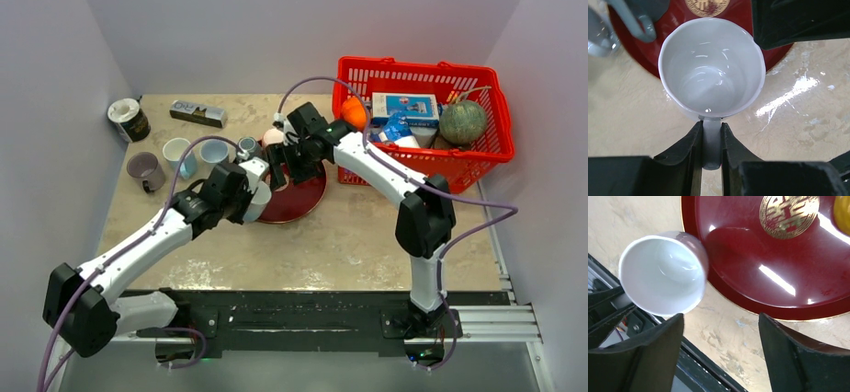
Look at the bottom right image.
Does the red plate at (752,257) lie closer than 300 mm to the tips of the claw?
yes

